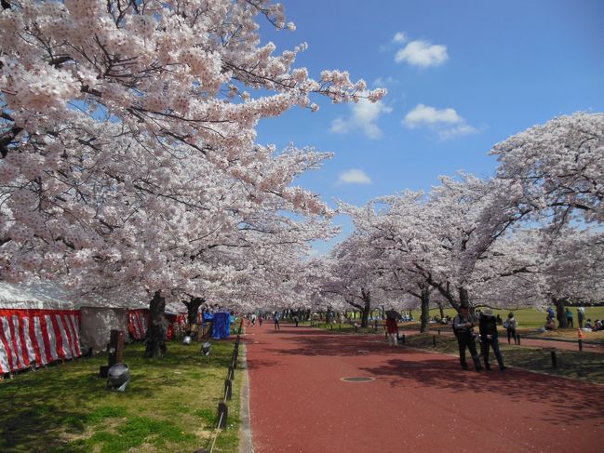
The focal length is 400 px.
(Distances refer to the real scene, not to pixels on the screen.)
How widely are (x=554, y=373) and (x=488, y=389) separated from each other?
3.40 metres

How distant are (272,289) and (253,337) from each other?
11343 mm

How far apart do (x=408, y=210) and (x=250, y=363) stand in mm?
15902

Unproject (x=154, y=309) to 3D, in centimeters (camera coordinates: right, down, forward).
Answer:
(-567, 319, 1543)

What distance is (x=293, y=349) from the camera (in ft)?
73.2

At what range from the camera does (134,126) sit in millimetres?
6286

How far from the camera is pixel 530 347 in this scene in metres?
17.6

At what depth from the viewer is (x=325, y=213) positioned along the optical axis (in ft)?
25.5

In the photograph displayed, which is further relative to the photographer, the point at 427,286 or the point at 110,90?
the point at 427,286

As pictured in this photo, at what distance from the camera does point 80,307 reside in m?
16.6

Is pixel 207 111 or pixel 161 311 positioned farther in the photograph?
pixel 161 311

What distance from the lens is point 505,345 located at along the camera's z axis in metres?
19.0

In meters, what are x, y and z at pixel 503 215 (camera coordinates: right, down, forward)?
(6.82, -0.38, 13.60)

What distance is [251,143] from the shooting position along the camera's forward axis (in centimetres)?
603

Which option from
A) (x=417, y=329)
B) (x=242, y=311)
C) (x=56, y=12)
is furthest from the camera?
(x=417, y=329)

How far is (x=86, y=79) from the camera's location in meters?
3.60

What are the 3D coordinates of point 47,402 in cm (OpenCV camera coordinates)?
(-529, 366, 833)

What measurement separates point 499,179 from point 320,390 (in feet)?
32.9

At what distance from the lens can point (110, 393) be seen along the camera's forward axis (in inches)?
358

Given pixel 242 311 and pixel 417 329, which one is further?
pixel 417 329

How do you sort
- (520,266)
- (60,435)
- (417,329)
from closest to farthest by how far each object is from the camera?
(60,435)
(520,266)
(417,329)

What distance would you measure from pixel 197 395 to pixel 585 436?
25.4 feet

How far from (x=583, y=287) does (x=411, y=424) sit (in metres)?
28.5
